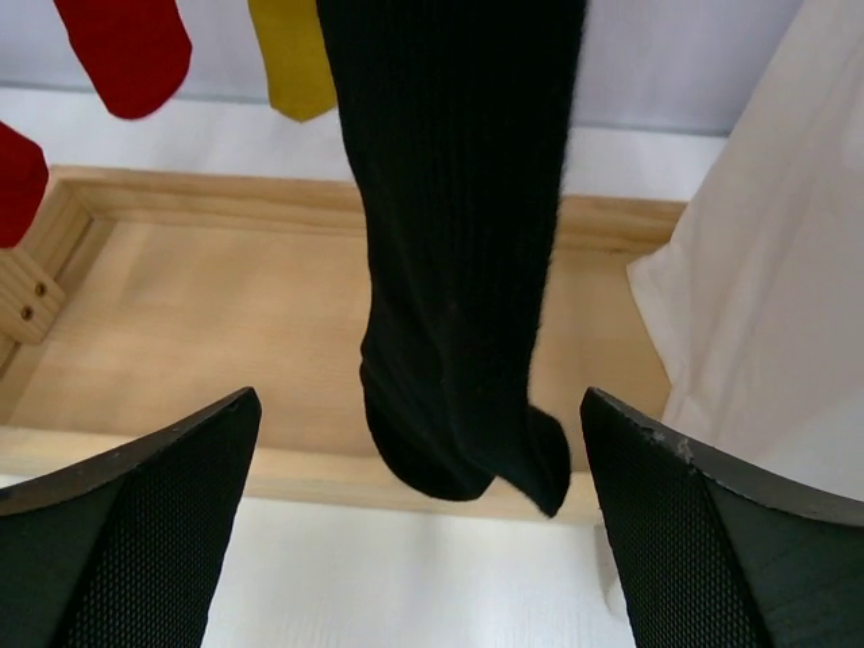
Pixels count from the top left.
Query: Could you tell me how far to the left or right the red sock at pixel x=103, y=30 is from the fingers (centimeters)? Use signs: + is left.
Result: 19.8
